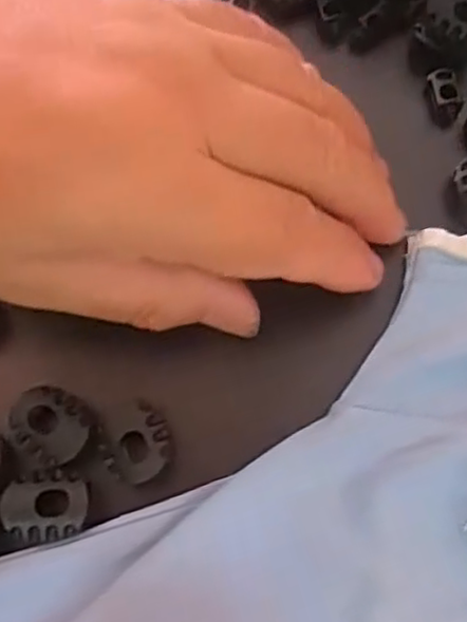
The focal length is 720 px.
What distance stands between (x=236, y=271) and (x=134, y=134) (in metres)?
0.041

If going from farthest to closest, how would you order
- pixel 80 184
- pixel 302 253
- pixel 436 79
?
1. pixel 436 79
2. pixel 302 253
3. pixel 80 184

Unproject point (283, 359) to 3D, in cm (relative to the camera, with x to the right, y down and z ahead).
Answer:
(1.6, 1.5, 22.8)

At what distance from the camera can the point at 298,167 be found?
0.544 feet

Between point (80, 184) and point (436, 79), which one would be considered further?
point (436, 79)

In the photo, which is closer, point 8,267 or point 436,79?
point 8,267

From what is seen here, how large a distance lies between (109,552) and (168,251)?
0.082 metres

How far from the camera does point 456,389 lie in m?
0.195

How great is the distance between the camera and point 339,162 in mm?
169

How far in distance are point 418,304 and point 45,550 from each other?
115 mm

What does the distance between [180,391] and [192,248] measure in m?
0.083

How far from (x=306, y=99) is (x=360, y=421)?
0.085 metres

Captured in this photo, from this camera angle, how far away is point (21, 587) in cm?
18.8

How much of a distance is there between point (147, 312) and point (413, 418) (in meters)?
0.076

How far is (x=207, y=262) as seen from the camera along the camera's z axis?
0.162 metres

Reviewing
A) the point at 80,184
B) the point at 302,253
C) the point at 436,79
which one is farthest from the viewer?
the point at 436,79

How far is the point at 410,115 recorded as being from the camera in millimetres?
228

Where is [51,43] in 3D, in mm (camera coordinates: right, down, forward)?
(-38, -56, 148)

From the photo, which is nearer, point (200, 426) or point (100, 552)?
point (100, 552)

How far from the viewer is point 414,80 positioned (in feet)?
0.740

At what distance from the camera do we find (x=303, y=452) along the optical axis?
19.1 centimetres

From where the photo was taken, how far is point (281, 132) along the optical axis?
0.534ft

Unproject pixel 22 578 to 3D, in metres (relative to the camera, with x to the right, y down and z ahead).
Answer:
(-0.051, 0.064, 0.188)
